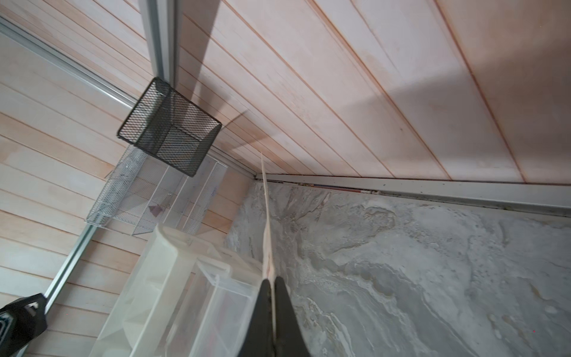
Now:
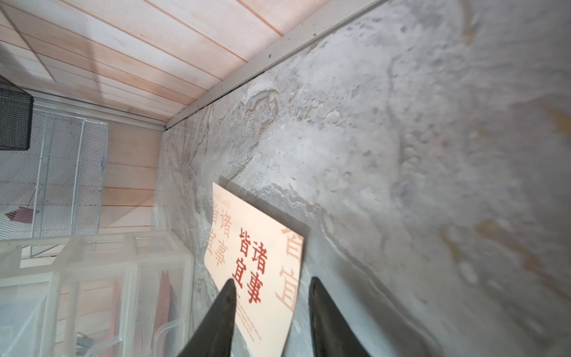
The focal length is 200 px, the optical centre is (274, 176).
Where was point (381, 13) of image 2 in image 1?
[466, 213]
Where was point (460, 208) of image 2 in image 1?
[496, 308]
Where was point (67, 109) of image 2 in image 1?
[209, 152]
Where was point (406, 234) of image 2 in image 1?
[471, 312]
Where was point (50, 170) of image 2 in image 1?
[184, 187]
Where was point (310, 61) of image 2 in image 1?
[422, 211]
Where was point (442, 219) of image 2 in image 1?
[488, 310]
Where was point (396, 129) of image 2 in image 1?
[470, 266]
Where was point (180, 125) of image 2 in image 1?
[284, 188]
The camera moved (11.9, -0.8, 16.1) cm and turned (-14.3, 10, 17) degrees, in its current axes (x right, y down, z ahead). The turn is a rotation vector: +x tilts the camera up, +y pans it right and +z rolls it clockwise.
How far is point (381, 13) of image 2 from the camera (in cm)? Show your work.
In image 1: (466, 213)
Lens distortion: small, but non-square pixels can throw off triangulation
Depth by eye ≈ 9.4 cm
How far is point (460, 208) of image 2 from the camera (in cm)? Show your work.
In image 1: (496, 308)
Lens distortion: small, but non-square pixels can throw off triangulation
Depth by eye ≈ 6.6 cm
